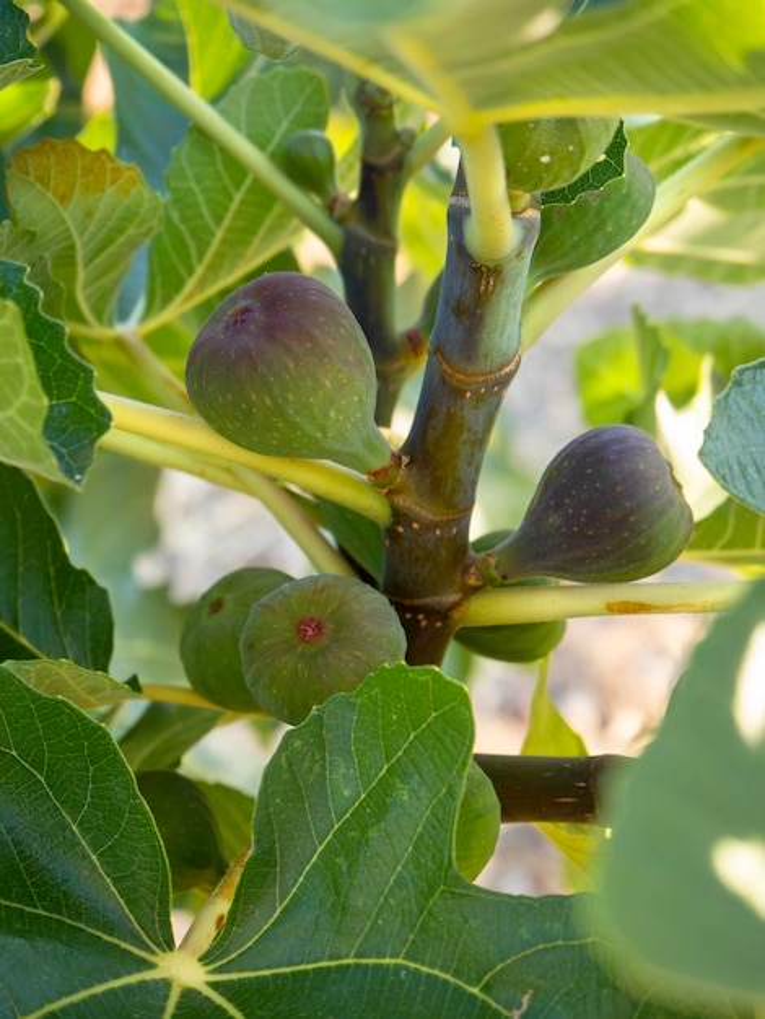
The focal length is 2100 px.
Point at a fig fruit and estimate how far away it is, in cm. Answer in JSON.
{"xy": [599, 513], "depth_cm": 47.4}
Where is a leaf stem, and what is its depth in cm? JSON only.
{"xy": [241, 458], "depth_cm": 47.0}
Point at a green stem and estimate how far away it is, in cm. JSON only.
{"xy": [451, 433], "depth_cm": 46.0}
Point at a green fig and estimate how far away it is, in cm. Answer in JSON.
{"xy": [288, 373], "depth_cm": 43.8}
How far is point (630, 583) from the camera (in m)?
0.489
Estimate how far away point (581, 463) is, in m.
0.477
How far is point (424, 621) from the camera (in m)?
0.487
